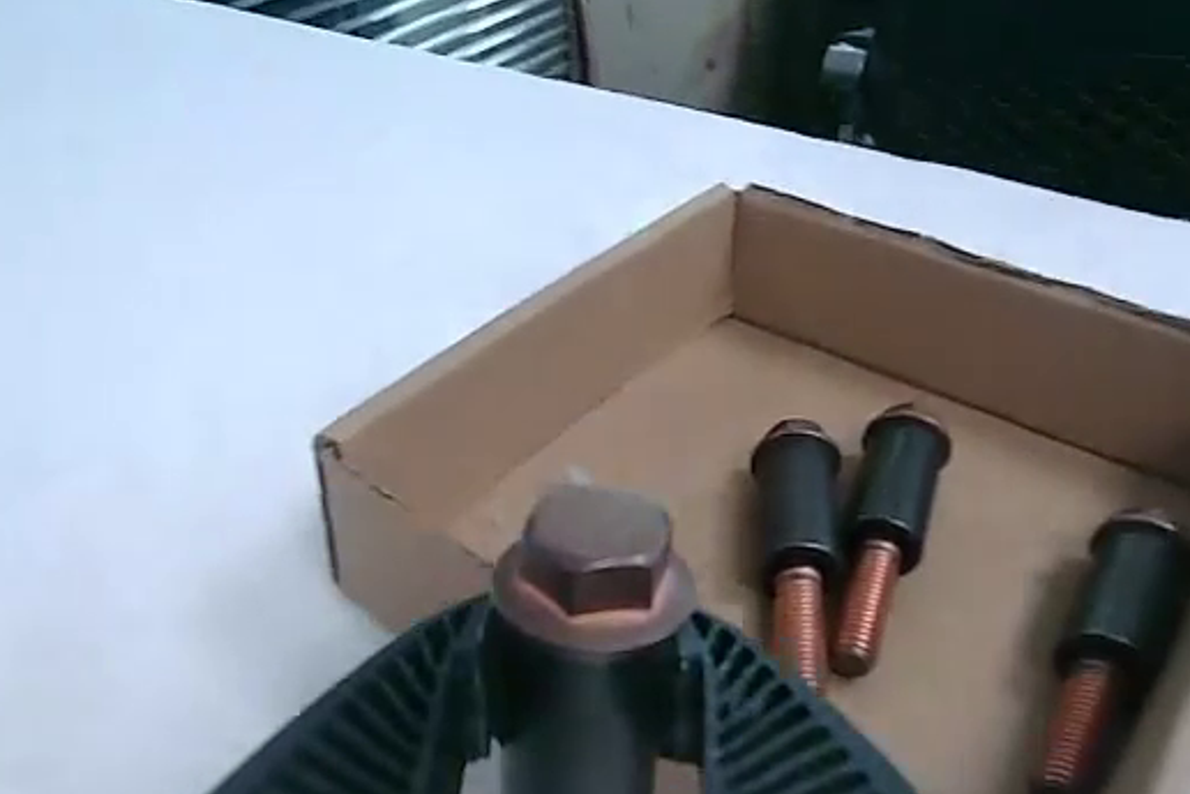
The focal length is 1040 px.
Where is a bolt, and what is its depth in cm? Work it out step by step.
Pixel: (905, 446)
Endpoints: (850, 536), (921, 547)
Size in pixels = √((921 - 850)² + (547 - 536)²) = 72 px
Actual size ≈ 1.5 cm
Depth = focal length × actual size / size in pixels = 1040 × 1.5 / 72 = 21.7 cm
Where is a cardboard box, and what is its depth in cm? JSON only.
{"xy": [757, 308], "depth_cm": 30.4}
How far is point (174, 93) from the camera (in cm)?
43.6
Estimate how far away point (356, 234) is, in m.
0.35
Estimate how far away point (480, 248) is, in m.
0.35
